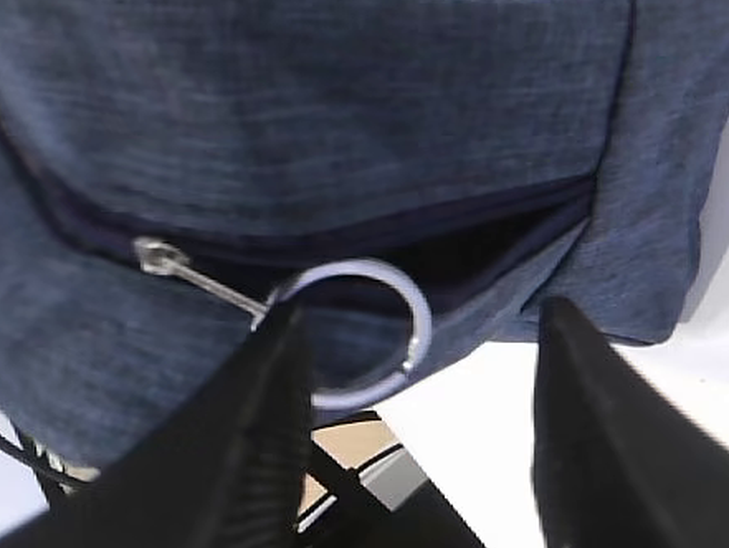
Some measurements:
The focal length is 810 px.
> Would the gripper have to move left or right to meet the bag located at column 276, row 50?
left
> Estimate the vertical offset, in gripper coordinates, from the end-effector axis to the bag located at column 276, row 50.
0.040m up
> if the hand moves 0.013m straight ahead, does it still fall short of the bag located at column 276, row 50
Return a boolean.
true
